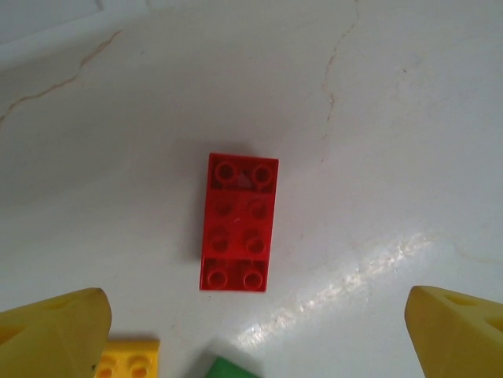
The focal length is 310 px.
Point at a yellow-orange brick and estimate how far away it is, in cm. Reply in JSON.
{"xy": [126, 362], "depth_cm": 15.0}
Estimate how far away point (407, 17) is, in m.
0.16
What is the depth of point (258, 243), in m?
0.14
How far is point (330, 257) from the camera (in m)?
0.17
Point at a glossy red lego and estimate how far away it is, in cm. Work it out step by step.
Pixel: (238, 223)
Edges: (232, 291), (244, 156)
Size in pixels = √((244 − 232)² + (291 − 156)²) = 136 px
Real size ≈ 6.3 cm
Distance = focal length × real size / size in pixels = 310 × 6.3 / 136 = 14.4 cm
